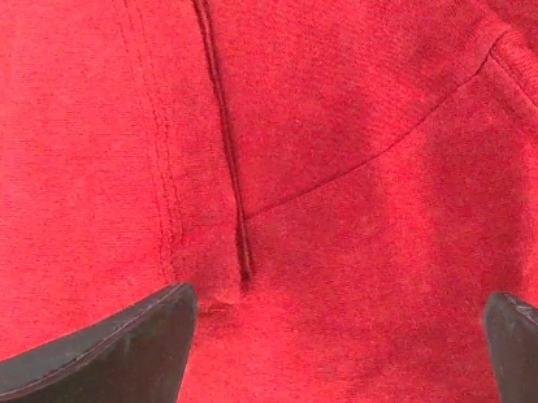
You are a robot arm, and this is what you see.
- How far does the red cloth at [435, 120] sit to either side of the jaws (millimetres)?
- 29 mm to the right or so.
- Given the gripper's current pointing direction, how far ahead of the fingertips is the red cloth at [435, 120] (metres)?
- Around 0.044 m forward.
